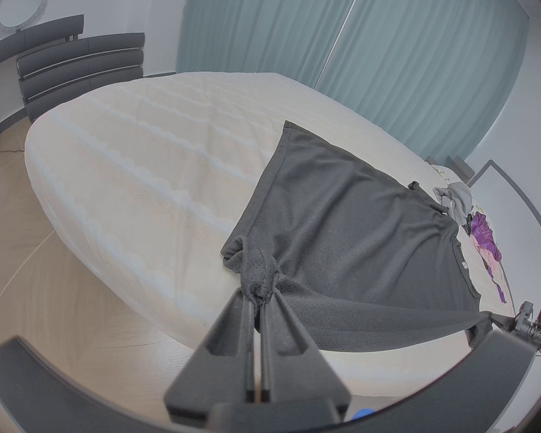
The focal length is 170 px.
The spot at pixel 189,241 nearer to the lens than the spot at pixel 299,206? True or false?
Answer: true
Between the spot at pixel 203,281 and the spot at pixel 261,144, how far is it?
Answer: It comes to 22.7 cm.
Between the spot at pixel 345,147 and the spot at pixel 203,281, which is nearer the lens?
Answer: The spot at pixel 203,281 is nearer the lens.
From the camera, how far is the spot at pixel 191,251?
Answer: It's about 13.7 cm away.
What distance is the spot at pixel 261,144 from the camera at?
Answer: About 27.1 cm from the camera.
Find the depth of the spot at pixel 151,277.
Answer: Close to 11.8 cm.
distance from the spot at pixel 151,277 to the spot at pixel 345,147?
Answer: I'd say 47.8 cm.
